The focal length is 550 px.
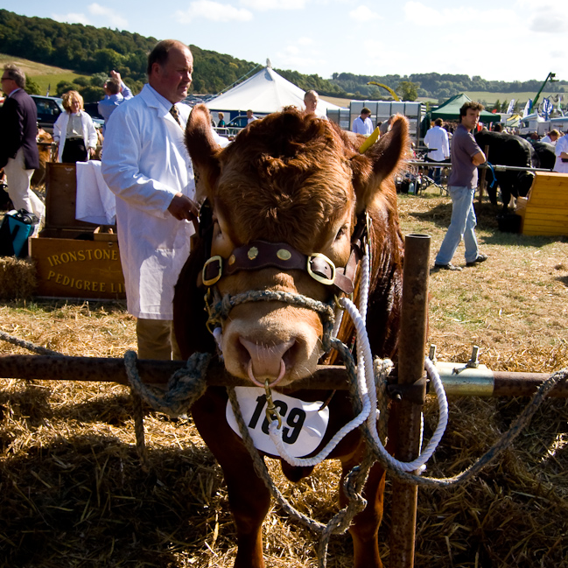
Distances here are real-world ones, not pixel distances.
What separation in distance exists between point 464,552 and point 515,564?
247mm

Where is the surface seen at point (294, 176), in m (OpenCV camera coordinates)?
(0.03, -0.34, 1.73)

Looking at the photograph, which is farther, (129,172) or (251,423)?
(129,172)

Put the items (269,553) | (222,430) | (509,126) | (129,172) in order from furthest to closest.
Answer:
(509,126), (129,172), (269,553), (222,430)

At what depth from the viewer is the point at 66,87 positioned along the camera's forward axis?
66629mm

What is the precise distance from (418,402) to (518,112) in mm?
59410

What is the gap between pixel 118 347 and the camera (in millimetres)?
4791

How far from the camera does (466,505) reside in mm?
2932

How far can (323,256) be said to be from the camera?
1681 millimetres

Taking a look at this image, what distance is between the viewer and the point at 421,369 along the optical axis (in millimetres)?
1529

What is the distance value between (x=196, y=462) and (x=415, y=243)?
2328mm

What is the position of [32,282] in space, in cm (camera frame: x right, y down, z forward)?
(-281, -2, 617)

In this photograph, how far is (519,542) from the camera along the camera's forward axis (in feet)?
9.03

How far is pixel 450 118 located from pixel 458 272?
26816 mm

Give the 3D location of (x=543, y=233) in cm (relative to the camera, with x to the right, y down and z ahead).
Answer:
(516, -101, 1081)

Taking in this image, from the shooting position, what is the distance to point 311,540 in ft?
9.47

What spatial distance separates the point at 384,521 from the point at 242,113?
28567mm

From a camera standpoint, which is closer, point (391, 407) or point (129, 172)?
point (391, 407)

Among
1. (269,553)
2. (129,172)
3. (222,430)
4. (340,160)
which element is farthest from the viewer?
(129,172)

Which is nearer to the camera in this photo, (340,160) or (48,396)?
(340,160)

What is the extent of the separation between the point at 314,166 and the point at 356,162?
0.99 feet

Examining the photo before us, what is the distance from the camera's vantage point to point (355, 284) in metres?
2.12

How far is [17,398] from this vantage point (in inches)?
142
